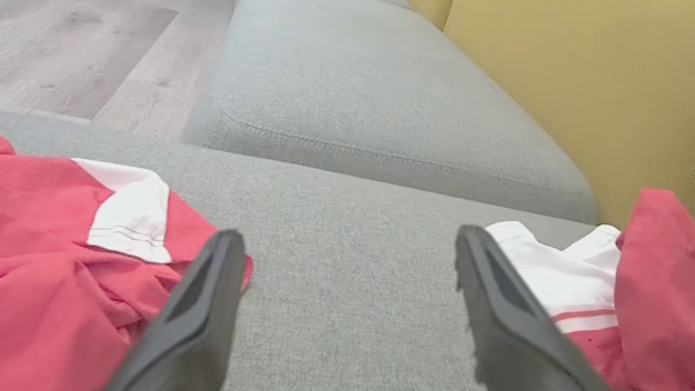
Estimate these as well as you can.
Please tell me the depth of the spot at pixel (x=139, y=312) as seen from the camera. A rough figure will do. Answer: about 23 centimeters
Does the spot at pixel (x=680, y=70) lie beyond 200 centimeters of the camera? Answer yes or no. Answer: no
Measure the spot at pixel (x=269, y=119) to the spot at pixel (x=680, y=70), straight line. A rough figure will do. Answer: about 54 centimeters
From where this photo was taken, how far away is the spot at pixel (x=271, y=179)? A rough figure will do. Answer: about 44 centimeters
What's the distance from my viewpoint to the spot at pixel (x=97, y=178)? A rough figure will do. Answer: about 33 centimeters
Guess how far the spot at pixel (x=269, y=119) is from the lens. A rough figure will do. Answer: about 65 centimeters
Guess how far the spot at pixel (x=280, y=127) is from the lens. A rough figure will do. Answer: about 64 centimeters
